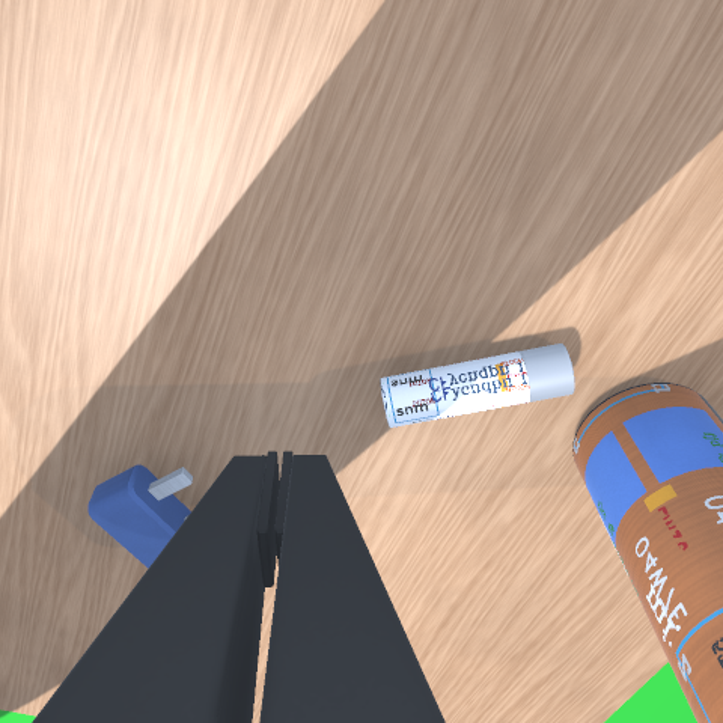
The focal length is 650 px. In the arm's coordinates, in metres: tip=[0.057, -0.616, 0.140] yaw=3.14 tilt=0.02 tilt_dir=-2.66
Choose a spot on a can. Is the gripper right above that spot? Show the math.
Can: pixel (705, 552)
Spot straight below the gripper: (307, 201)
Offset right in the image ≈ 0.109 m
Offset up in the image ≈ -0.076 m
Image right, in the arm's axes = (cos(yaw), sin(yaw)) = (cos(3.14), sin(3.14)) = (-1.000, 0.002)
Image up, in the arm's axes = (-sin(yaw), cos(yaw)) = (-0.002, -1.000)
Move = offset right · image right + offset up · image up = 0.109 · (-1.000, 0.002) + (-0.076) · (-0.002, -1.000) = (-0.109, 0.076) m
Target = tip + move = (0.057, -0.616) + (-0.109, 0.076) = (-0.052, -0.540) m
Distance to move = √((-0.109)² + 0.076²) = 0.133 m
Lined up (within 0.02 m)? 0.133 ≥ 0.02, so no
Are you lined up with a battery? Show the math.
Battery: pixel (478, 384)
Spot straight below the gripper: (307, 201)
Offset right in the image ≈ 0.057 m
Offset up in the image ≈ -0.060 m
Image right, in the arm's axes = (cos(yaw), sin(yaw)) = (cos(3.14), sin(3.14)) = (-1.000, 0.002)
Image up, in the arm's axes = (-sin(yaw), cos(yaw)) = (-0.002, -1.000)
Move = offset right · image right + offset up · image up = 0.057 · (-1.000, 0.002) + (-0.060) · (-0.002, -1.000) = (-0.057, 0.060) m
Target = tip + move = (0.057, -0.616) + (-0.057, 0.060) = (0.000, -0.556) m
Distance to move = √((-0.057)² + 0.060²) = 0.083 m
Lined up (within 0.02 m)? 0.083 ≥ 0.02, so no
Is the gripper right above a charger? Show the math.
Charger: pixel (140, 509)
Spot straight below the gripper: (307, 201)
Offset right in the image ≈ -0.069 m
Offset up in the image ≈ -0.114 m
Image right, in the arm's axes = (cos(yaw), sin(yaw)) = (cos(3.14), sin(3.14)) = (-1.000, 0.002)
Image up, in the arm's axes = (-sin(yaw), cos(yaw)) = (-0.002, -1.000)
Move = offset right · image right + offset up · image up = -0.069 · (-1.000, 0.002) + (-0.114) · (-0.002, -1.000) = (0.069, 0.114) m
Target = tip + move = (0.057, -0.616) + (0.069, 0.114) = (0.126, -0.502) m
Distance to move = √(0.069² + 0.114²) = 0.133 m
Lined up (within 0.02 m)? 0.133 ≥ 0.02, so no
